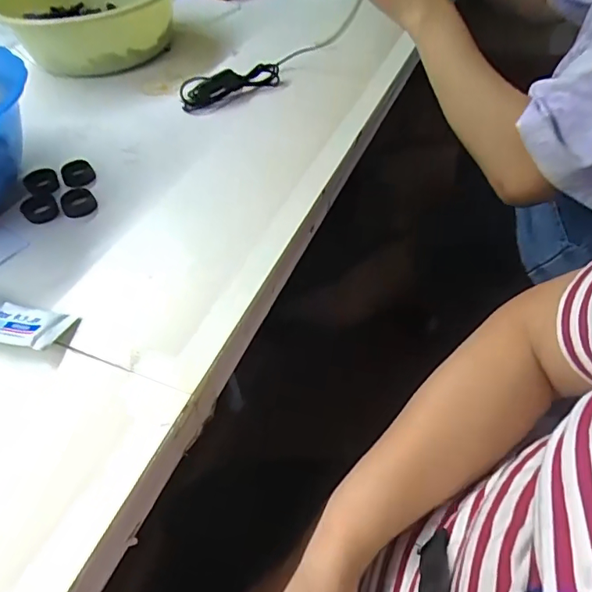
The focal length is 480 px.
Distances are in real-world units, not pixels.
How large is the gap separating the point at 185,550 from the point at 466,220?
0.776 meters

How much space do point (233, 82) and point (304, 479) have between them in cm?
44.8

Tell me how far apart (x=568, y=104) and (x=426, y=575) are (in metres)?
0.383

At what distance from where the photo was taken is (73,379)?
0.318m

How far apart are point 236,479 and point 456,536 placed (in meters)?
0.267

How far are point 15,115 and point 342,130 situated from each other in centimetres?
33.3

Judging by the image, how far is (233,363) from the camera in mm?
328

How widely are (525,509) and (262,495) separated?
306 millimetres

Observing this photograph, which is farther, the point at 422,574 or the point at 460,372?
the point at 460,372

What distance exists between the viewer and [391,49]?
599 millimetres

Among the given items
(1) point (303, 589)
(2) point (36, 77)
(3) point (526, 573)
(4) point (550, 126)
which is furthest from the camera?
(2) point (36, 77)

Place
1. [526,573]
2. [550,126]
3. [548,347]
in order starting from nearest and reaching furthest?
[526,573] < [548,347] < [550,126]

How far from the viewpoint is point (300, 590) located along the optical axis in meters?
0.299

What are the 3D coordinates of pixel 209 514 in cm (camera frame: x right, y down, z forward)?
(-8.8, 22.2, 49.2)

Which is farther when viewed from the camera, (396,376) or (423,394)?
(396,376)

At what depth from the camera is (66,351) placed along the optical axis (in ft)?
1.062

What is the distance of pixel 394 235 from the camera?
1.009 metres

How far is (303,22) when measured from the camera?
816mm

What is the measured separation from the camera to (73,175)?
1.496 ft

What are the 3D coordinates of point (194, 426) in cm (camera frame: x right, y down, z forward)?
(-6.3, 8.1, 30.2)

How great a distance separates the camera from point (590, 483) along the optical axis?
0.218 m

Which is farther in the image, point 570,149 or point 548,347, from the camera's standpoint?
point 570,149

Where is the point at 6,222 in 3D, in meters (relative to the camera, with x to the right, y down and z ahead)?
(-0.258, -0.066, 0.431)
